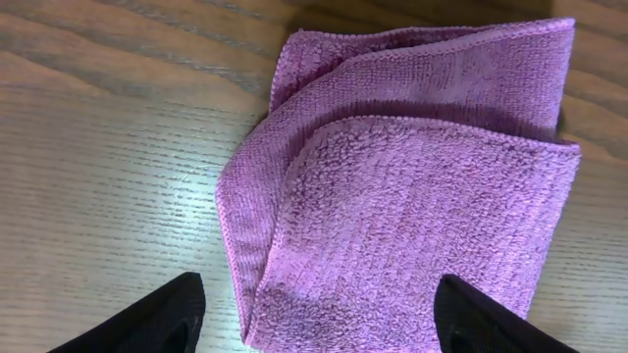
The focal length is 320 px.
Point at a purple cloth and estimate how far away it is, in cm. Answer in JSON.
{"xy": [397, 176], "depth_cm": 14.0}
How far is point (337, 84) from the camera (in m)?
0.13
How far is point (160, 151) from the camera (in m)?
0.15
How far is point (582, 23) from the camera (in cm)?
14.9
